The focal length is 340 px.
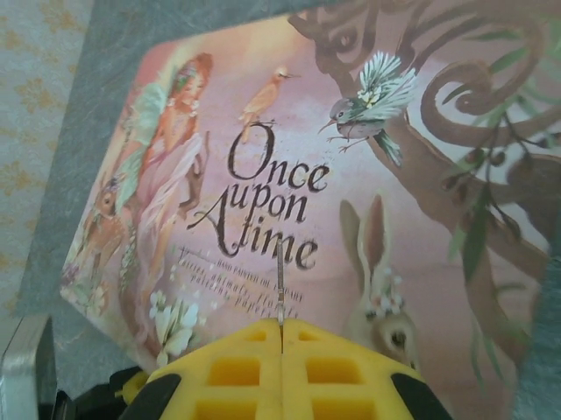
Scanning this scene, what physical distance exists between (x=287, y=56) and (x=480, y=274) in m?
0.119

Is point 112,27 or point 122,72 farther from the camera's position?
point 112,27

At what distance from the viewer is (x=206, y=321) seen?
0.144m

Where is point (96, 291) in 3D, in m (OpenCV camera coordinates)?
(-0.114, 0.052, 0.207)

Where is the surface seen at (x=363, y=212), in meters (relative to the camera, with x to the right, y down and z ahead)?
(0.026, 0.002, 0.113)

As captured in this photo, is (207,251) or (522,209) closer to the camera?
(522,209)

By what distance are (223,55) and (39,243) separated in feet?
1.659

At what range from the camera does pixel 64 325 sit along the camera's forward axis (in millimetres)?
427

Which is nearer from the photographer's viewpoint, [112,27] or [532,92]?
[532,92]

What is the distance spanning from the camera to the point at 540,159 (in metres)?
0.094

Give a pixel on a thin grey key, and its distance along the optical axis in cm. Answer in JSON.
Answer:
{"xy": [280, 280], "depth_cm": 12.7}

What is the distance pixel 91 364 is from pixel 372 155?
0.401m

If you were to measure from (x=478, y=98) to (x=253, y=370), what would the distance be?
0.100 metres

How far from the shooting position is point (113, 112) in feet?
1.468

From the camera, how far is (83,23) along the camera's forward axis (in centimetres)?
60.9

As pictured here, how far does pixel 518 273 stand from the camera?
91mm

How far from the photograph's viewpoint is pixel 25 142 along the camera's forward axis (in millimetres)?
569

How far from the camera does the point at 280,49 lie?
0.159 m
